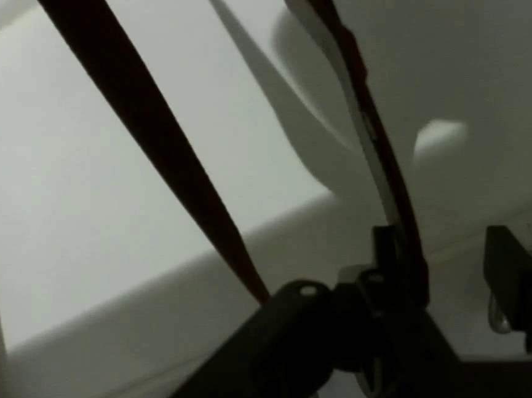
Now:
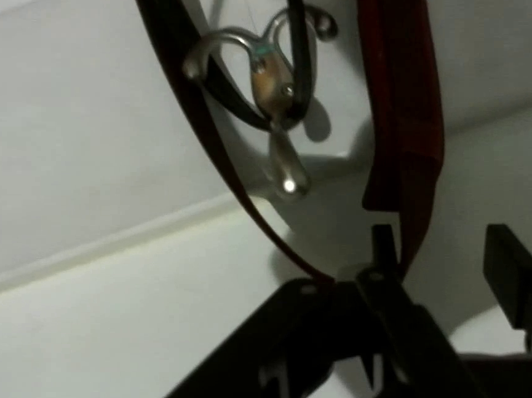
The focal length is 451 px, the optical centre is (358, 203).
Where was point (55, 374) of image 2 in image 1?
[19, 117]
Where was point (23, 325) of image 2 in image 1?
out of view
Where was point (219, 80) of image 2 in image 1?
out of view
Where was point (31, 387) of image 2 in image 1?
[4, 130]
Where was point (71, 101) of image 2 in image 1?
out of view
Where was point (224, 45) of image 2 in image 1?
out of view
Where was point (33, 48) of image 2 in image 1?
out of view
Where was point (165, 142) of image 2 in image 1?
out of view
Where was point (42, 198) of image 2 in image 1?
out of view
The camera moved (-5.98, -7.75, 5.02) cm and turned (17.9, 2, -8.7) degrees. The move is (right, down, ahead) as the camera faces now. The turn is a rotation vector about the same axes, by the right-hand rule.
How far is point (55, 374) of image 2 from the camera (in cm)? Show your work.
In image 1: (19, 117)
Lens distortion: small
Without the rotation = (19, 117) rotated by (-17.9, -2, 8.7) degrees = (10, 207)
Shift in y = 207 - 374 = -167 px
Pixels from centre = 207 - 203 = 4 px
Depth = (focal length · move down - pixels from centre · move ahead) / shift = (451 · (-7.75) - 4 · 5.02) / (-167) = (-3495.25 - 20.08) / (-167) = -3515.33 / (-167) = 21.0 cm
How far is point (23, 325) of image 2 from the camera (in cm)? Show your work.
In image 1: out of view, so can't triangulate
Estimated depth ≈ 21.6 cm
